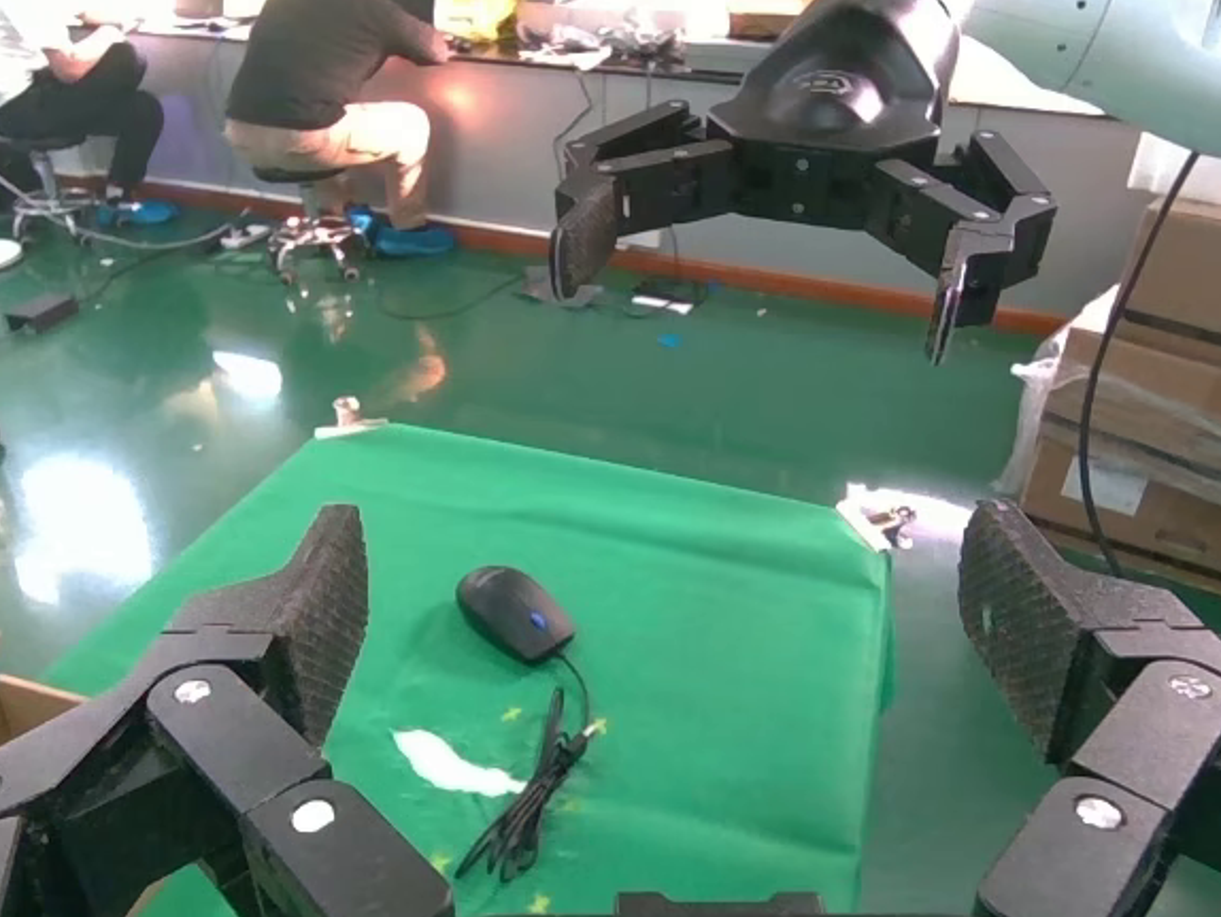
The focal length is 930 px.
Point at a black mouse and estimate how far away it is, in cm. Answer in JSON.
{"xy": [517, 611], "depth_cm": 71.9}
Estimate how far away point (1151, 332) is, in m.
1.705
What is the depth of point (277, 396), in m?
2.536
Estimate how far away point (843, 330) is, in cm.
297.2
